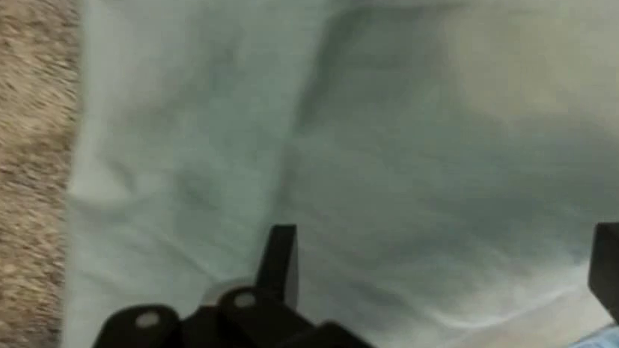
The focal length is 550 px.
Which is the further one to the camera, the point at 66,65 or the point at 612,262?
the point at 66,65

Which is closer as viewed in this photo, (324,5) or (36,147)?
(324,5)

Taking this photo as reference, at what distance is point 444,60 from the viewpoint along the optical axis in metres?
0.183

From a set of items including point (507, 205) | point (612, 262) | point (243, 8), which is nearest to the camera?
point (612, 262)

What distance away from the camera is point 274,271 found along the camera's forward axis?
13.0cm

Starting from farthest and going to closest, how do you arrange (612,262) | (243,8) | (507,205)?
1. (507,205)
2. (243,8)
3. (612,262)

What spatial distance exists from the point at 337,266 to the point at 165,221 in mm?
60

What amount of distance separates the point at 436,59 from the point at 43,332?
0.162 m

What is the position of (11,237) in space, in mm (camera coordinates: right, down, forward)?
(-101, 22, 195)

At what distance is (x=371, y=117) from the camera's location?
0.611 feet

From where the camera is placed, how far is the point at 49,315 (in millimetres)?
195

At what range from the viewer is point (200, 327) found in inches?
4.55

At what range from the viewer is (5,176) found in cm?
19.4

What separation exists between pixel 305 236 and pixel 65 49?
0.100 meters

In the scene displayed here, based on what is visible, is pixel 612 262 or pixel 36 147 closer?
pixel 612 262

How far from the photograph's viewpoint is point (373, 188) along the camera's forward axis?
7.47 inches

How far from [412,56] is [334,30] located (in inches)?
1.12

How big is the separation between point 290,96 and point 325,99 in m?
0.012

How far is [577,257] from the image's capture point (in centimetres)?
19.4

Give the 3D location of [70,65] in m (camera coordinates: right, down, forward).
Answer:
(-0.079, -0.036, 0.187)

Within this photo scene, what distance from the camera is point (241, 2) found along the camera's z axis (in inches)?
6.65

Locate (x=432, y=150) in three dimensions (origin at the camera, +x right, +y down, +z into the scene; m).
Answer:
(0.043, -0.008, 0.189)

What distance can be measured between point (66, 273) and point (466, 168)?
0.465 ft
